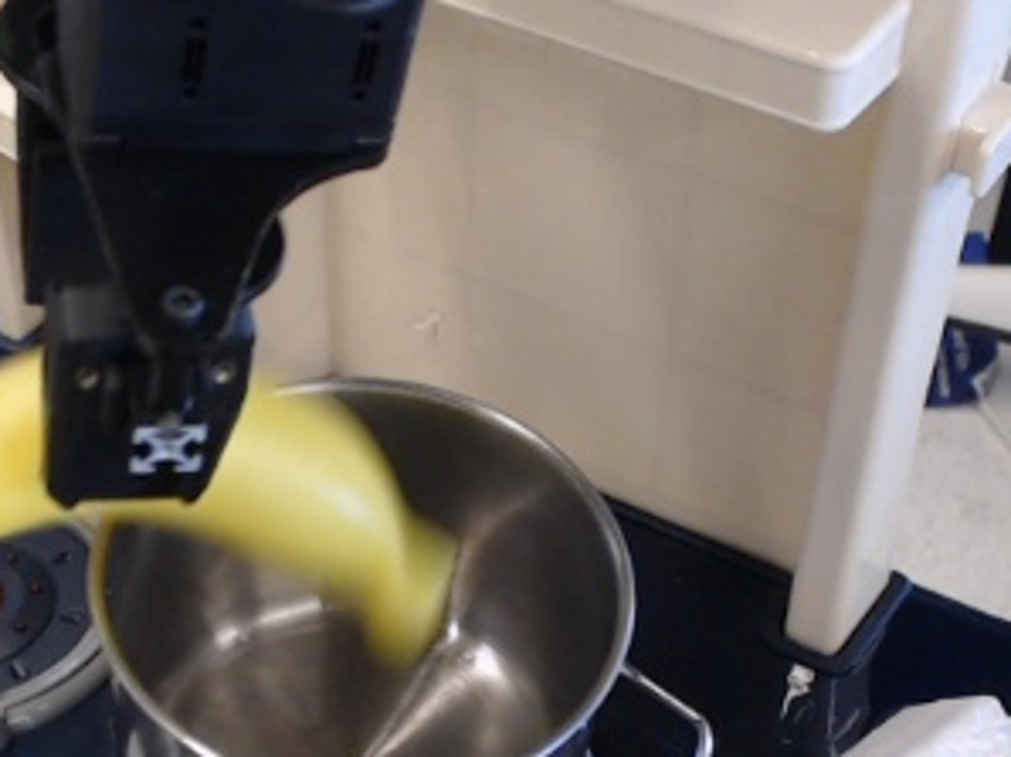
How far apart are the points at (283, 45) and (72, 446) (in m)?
0.067
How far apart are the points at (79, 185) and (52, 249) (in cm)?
1.6
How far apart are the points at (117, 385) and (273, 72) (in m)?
0.049
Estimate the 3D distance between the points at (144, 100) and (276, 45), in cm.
2.0
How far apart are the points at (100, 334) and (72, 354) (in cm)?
0.5
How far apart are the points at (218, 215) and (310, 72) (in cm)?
2.4
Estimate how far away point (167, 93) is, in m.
0.285
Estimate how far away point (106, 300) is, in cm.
29.2
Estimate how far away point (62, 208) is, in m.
0.352
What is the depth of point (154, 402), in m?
0.288
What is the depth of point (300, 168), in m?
0.296
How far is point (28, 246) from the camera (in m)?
0.357
